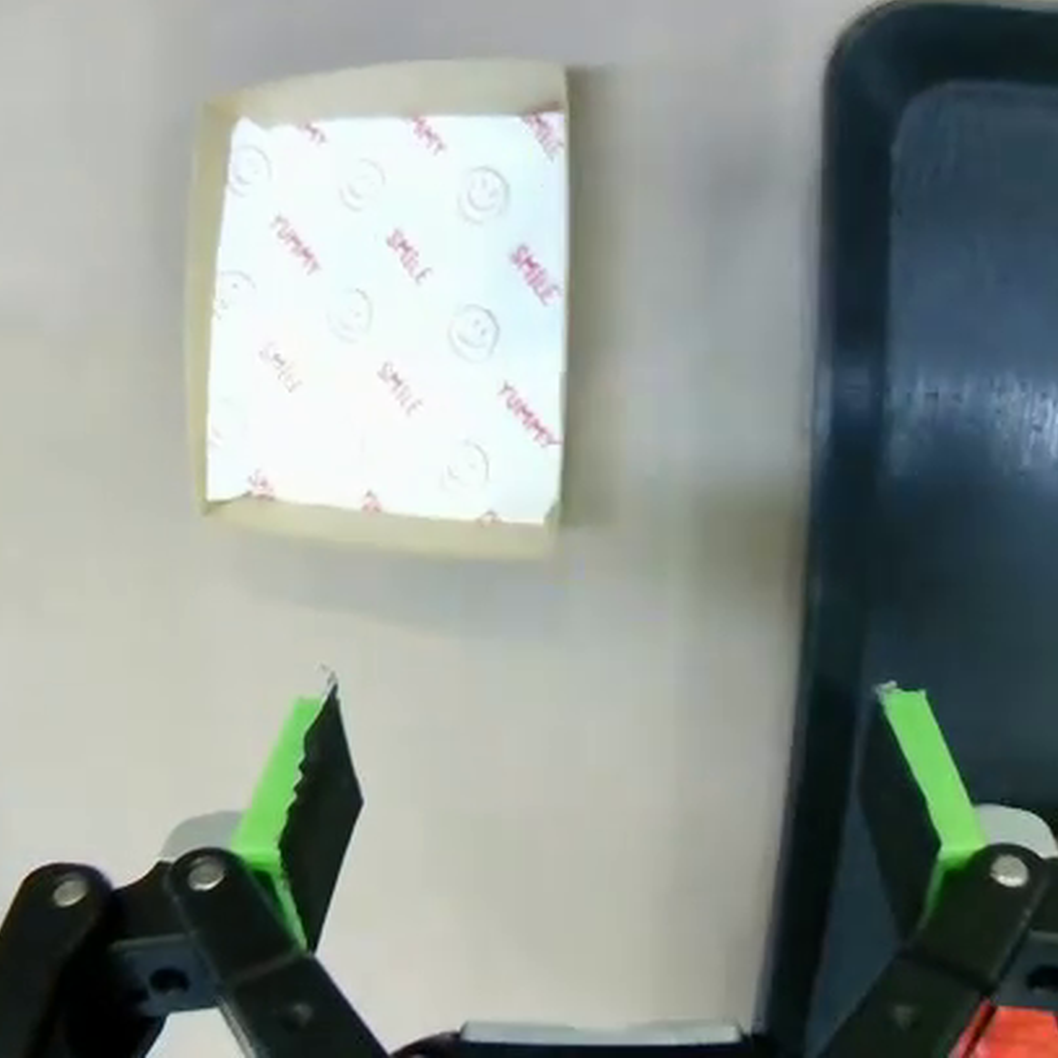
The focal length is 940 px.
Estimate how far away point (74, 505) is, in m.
0.354
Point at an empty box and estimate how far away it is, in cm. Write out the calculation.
Position in the image: (388, 308)
Edges: (371, 543), (384, 65)
Size in pixels = √((384 - 371)² + (543 - 65)²) = 478 px
True size ≈ 15.2 cm
Distance = focal length · true size / size in pixels = 940 · 15.2 / 478 = 29.9 cm
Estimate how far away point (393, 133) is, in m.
0.285
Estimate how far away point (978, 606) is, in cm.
25.9
